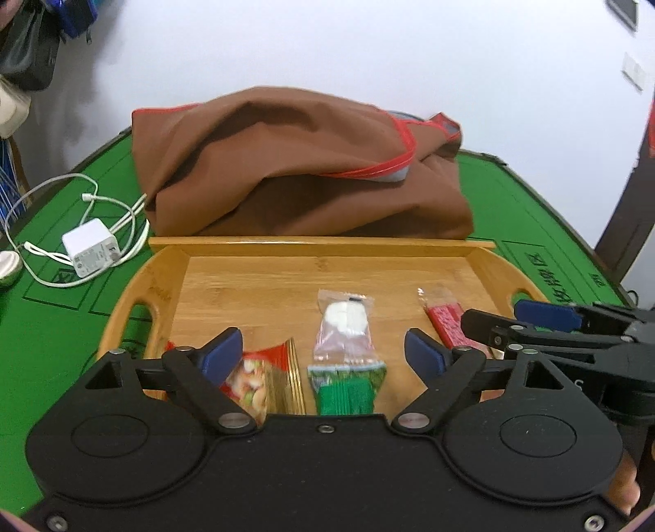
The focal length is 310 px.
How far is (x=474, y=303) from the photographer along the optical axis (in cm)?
27.1

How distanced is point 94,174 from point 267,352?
0.496 meters

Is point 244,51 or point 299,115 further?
point 244,51

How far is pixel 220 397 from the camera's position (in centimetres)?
6.9

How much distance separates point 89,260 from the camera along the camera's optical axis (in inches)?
9.42

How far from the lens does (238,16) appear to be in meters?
0.497

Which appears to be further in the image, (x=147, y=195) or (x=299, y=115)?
(x=299, y=115)

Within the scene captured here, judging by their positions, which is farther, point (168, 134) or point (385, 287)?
point (168, 134)

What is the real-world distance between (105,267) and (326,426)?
30.0 centimetres

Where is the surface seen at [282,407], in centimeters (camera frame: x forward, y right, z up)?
(15.8, -2.5, -8.5)

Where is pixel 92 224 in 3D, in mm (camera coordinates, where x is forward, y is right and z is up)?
(266, -260, 37)

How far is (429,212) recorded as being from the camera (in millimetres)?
294

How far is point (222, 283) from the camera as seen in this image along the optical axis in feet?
0.835

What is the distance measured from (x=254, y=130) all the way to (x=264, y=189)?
66 mm

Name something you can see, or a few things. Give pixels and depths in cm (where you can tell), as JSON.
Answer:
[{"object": "wooden tray", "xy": [163, 282], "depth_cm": 22.9}, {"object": "brown cloth bag", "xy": [303, 175]}, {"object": "white sweet", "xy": [346, 327], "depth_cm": 21.2}, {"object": "green packet", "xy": [348, 388], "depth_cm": 16.8}, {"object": "white charger", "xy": [90, 247], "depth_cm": 23.7}]

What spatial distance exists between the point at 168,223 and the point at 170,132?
0.118 m

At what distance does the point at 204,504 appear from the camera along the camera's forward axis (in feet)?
0.115

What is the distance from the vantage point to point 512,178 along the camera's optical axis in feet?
2.075
